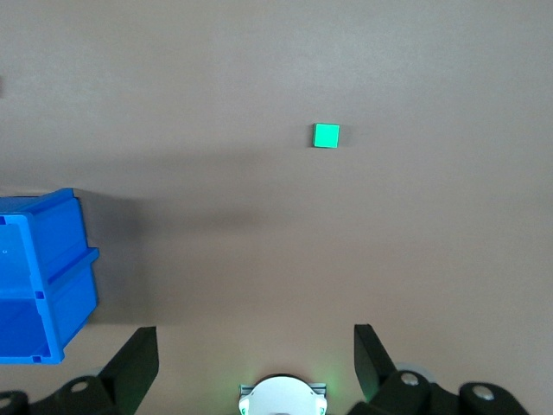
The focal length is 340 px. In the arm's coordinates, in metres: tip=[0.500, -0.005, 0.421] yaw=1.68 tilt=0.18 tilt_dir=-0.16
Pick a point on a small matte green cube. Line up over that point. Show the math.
Small matte green cube: pixel (327, 133)
Going straight down, the gripper lands at: (281, 171)
Offset right in the image ≈ 0.071 m
Offset up in the image ≈ 0.065 m
Image right, in the arm's axes = (cos(yaw), sin(yaw)) = (cos(1.68), sin(1.68)) = (-0.109, 0.994)
Image up, in the arm's axes = (-sin(yaw), cos(yaw)) = (-0.994, -0.109)
Move = offset right × image right + offset up × image up = 0.071 × (-0.109, 0.994) + 0.065 × (-0.994, -0.109) = (-0.072, 0.063) m
Target = tip + move = (0.500, -0.005) + (-0.072, 0.063) = (0.428, 0.058) m
Length of the move = √((-0.072)² + 0.063²) = 0.096 m
Lined up before moving (within 0.02 m)? 0.096 ≥ 0.02, so no
